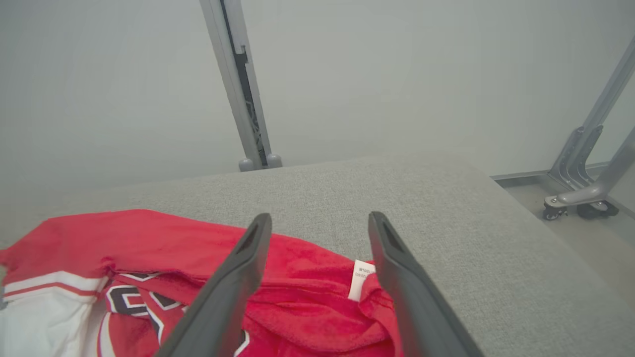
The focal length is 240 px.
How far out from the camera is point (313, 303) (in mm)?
181

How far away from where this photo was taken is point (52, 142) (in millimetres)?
558

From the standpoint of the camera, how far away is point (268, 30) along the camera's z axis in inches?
19.52

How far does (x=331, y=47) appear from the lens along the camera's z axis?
0.522 m

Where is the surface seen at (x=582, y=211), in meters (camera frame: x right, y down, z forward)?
(0.784, 0.040, 0.689)

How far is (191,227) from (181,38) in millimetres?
459

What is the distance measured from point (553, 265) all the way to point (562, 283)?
0.070 feet

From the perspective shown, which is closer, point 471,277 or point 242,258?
point 242,258

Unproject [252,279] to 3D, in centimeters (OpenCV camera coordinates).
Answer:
(-2.2, 2.8, 8.3)

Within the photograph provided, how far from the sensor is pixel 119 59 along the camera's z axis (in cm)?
48.5

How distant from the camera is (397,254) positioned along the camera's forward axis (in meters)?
0.082

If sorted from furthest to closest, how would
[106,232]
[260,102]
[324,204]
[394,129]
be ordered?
1. [394,129]
2. [260,102]
3. [324,204]
4. [106,232]

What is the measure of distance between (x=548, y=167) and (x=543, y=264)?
0.780 meters

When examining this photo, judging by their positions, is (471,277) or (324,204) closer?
(471,277)

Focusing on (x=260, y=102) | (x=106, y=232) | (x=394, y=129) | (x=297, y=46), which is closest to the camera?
(x=106, y=232)

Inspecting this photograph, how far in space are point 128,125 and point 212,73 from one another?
0.780 feet

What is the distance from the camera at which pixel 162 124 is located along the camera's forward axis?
0.576 meters

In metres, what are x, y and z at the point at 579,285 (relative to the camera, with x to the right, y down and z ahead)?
(0.225, 0.075, 0.198)

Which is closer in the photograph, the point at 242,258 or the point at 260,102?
the point at 242,258

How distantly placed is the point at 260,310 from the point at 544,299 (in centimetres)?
22.6

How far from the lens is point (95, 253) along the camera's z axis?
0.188 m

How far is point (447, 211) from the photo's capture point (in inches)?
11.00
